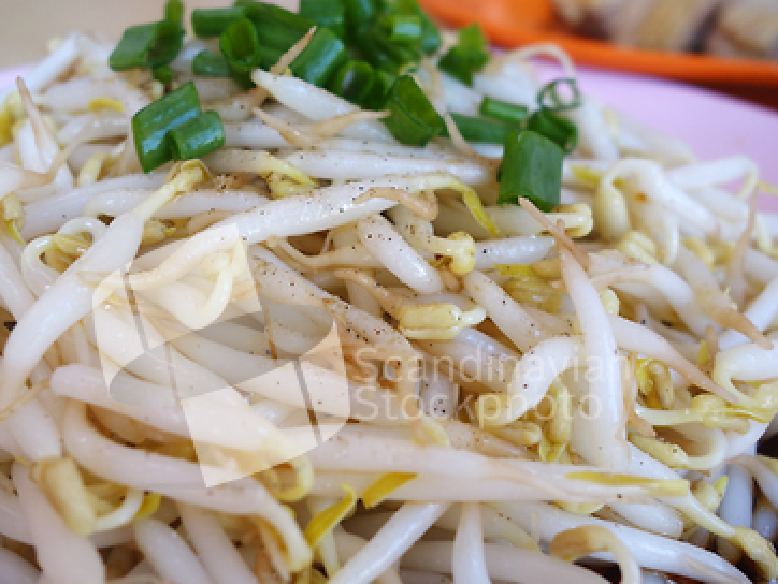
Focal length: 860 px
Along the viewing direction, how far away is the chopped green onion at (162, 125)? 10.0 cm
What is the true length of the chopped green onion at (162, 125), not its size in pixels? 1.1 cm
